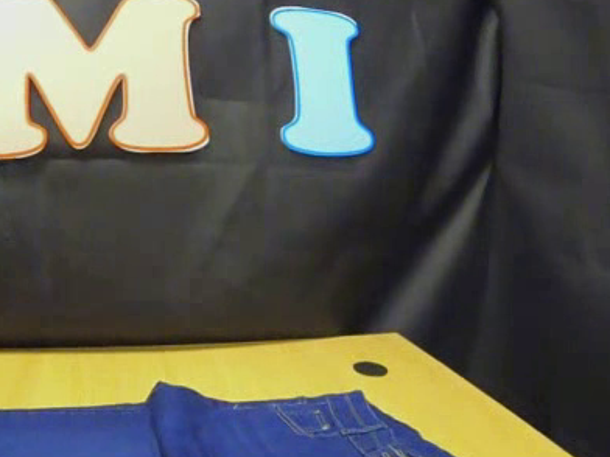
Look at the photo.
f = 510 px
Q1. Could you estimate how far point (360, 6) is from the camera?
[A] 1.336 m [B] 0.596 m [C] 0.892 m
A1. C

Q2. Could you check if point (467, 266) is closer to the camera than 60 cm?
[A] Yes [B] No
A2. B

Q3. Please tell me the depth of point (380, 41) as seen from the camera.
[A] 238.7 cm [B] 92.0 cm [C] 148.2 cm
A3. B

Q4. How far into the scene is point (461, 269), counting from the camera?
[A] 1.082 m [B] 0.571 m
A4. A

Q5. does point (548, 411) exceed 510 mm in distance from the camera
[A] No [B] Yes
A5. B

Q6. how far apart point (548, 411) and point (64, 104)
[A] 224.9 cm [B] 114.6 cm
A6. B

